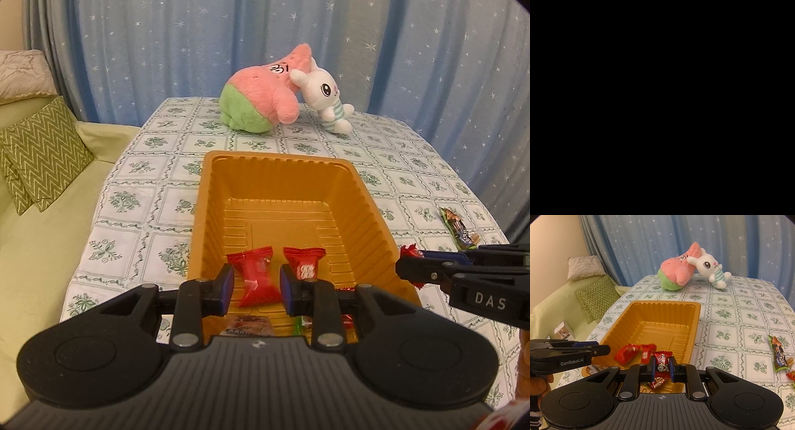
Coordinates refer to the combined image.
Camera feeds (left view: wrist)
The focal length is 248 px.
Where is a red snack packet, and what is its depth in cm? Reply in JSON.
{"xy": [256, 281], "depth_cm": 23.7}
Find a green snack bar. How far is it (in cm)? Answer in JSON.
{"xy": [458, 228], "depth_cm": 33.8}
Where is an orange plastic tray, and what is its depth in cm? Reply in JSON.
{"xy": [212, 185], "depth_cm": 29.0}
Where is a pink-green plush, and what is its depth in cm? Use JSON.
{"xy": [265, 96], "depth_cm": 43.9}
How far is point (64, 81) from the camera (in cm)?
80.0
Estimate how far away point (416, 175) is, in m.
0.468
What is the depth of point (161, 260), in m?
0.273
